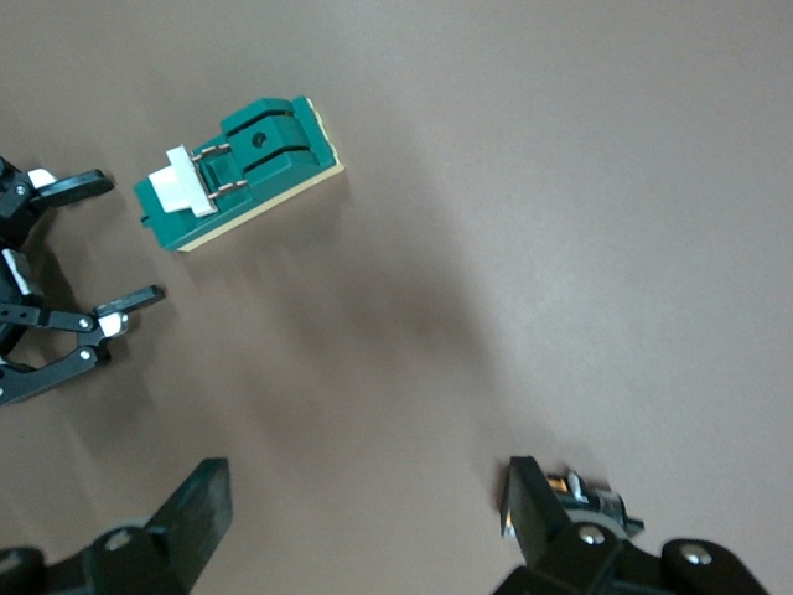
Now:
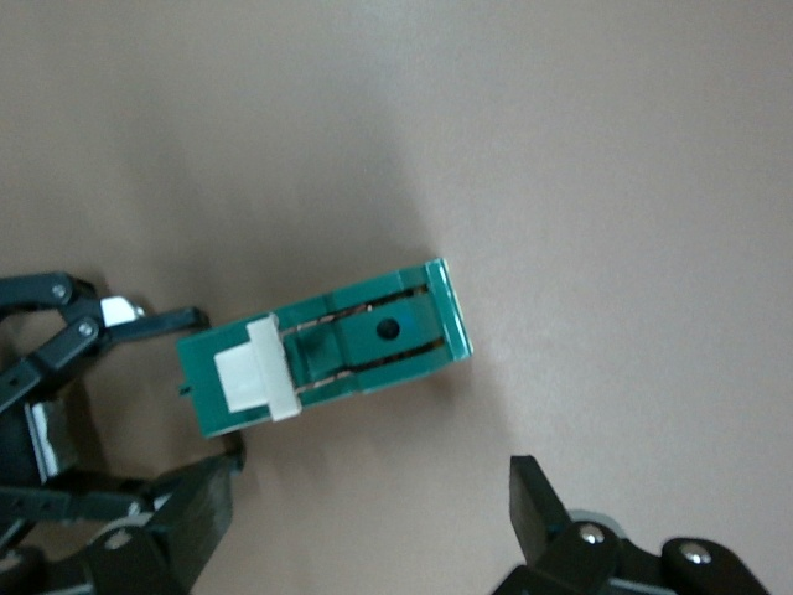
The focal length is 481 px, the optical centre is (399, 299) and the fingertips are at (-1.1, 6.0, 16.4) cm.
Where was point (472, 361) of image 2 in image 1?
[349, 177]
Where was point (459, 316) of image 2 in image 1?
[323, 136]
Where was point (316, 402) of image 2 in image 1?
[230, 208]
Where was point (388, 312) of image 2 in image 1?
[257, 128]
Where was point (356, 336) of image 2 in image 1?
[239, 148]
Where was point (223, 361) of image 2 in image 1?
[155, 179]
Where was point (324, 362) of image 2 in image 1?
[230, 179]
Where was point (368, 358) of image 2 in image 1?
[249, 162]
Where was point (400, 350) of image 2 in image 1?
[269, 152]
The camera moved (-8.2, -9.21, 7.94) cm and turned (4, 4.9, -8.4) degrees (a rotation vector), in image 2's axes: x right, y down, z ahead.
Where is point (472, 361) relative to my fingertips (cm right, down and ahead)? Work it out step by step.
Match in image 1: (349, 177)
Lens distortion: small
Without the rotation = (349, 177) rotated by (-4, -4.9, 8.4) degrees = (324, 202)
Parallax in y = 202 - 361 = -159 px
Pixels from centre = 202 - 299 = -97 px
Depth = (focal length * move down - pixels from centre * move ahead) / parallax = (481 * (-9.21) - (-97) * 7.94) / (-159) = (-4430.01 - (-770.18)) / (-159) = -3659.83 / (-159) = 23.0 cm
Right of the camera = (x - centre x) * depth / focal length = (472 - 399) * 23.0 / 481 = 3.5 cm
Down from the camera = (y - centre y) * depth / focal length = (361 - 299) * 23.0 / 481 = 3.0 cm
From the fingertips = (right, down, depth) - fingertips = (3.5, 3.0, 23.0) - (-1.1, 6.0, 16.4) = (4.6, -3.0, 6.6) cm
Is that point where the fingertips would close? no
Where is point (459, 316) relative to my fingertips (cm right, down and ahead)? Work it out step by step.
Match in image 1: (323, 136)
Lens distortion: small
Without the rotation = (323, 136) rotated by (-4, -4.9, 8.4) degrees = (305, 158)
Parallax in y = 158 - 316 = -158 px
Pixels from centre = 158 - 299 = -141 px
Depth = (focal length * move down - pixels from centre * move ahead) / parallax = (481 * (-9.21) - (-141) * 7.94) / (-158) = (-4430.01 - (-1119.54)) / (-158) = -3310.47 / (-158) = 21.0 cm
Right of the camera = (x - centre x) * depth / focal length = (459 - 399) * 21.0 / 481 = 2.6 cm
Down from the camera = (y - centre y) * depth / focal length = (316 - 299) * 21.0 / 481 = 0.7 cm
From the fingertips = (right, down, depth) - fingertips = (2.6, 0.7, 21.0) - (-1.1, 6.0, 16.4) = (3.7, -5.3, 4.6) cm
Is that point where the fingertips would close? no
